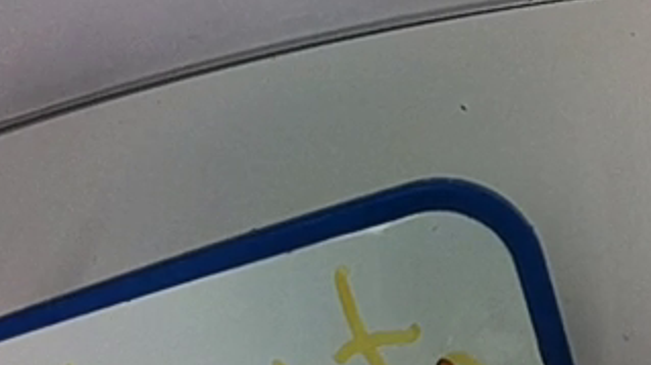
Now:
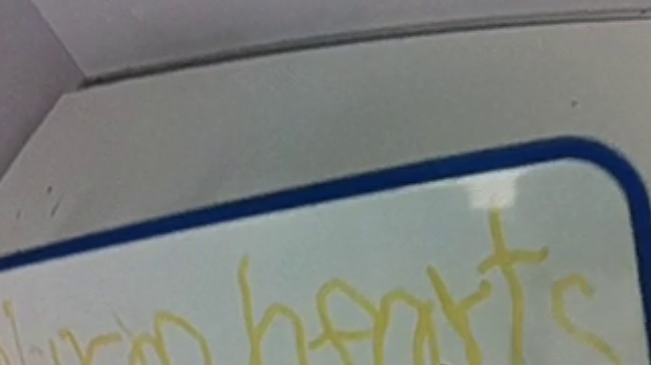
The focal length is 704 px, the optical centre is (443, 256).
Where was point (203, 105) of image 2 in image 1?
[76, 154]
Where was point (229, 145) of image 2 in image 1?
[105, 196]
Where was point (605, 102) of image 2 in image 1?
[496, 104]
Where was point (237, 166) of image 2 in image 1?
[114, 218]
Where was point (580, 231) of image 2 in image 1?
[457, 300]
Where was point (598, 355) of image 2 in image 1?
out of view
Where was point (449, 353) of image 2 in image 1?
out of view
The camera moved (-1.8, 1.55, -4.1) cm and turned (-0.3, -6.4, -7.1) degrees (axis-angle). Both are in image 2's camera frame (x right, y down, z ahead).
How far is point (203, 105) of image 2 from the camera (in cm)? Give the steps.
In image 1: (76, 154)
Lens distortion: too large to triangulate
Depth ≈ 64.0 cm
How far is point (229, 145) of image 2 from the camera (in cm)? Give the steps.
In image 1: (105, 196)
Lens distortion: too large to triangulate
Depth ≈ 58.0 cm
